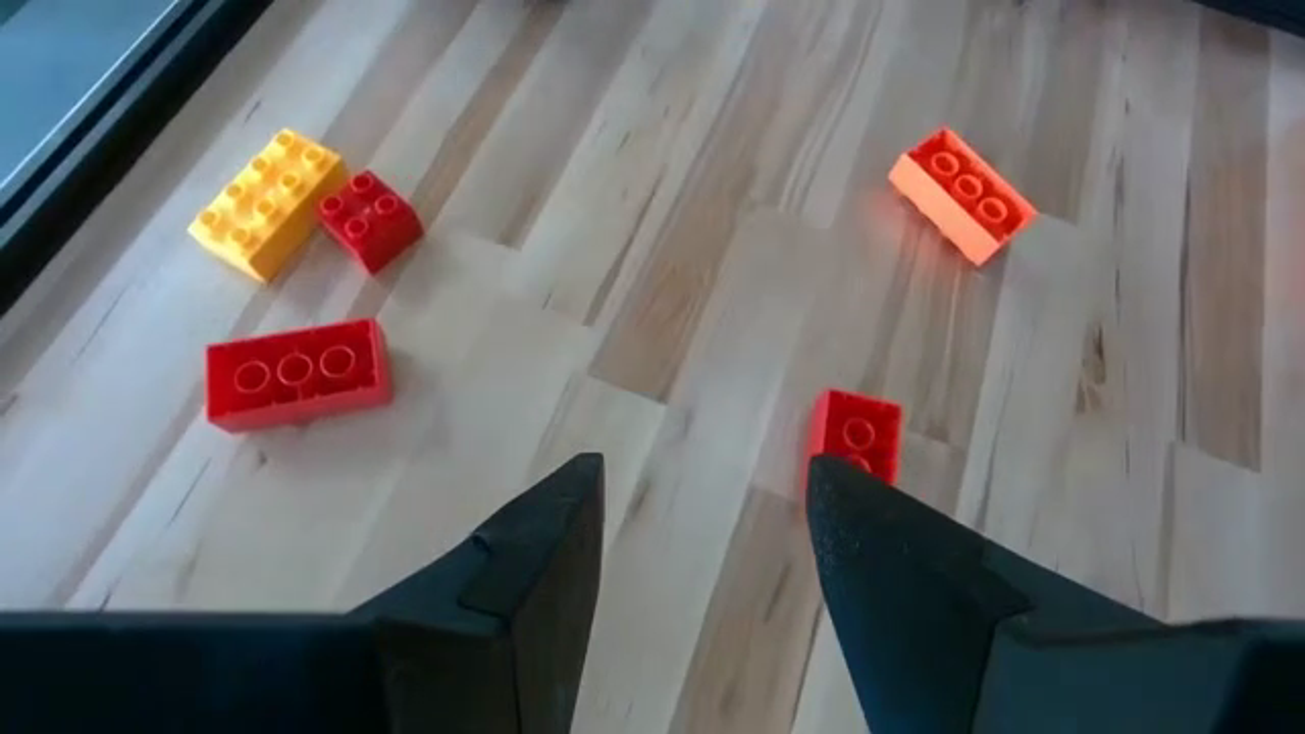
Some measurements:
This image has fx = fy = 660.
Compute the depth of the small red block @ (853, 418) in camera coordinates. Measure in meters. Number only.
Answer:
0.27
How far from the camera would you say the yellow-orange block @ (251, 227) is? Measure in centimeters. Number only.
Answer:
28
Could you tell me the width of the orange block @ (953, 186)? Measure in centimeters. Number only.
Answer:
4
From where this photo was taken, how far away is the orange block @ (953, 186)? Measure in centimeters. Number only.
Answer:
32
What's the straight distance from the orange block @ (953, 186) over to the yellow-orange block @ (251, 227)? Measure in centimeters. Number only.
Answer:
32
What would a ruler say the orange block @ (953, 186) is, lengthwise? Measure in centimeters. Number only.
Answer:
6
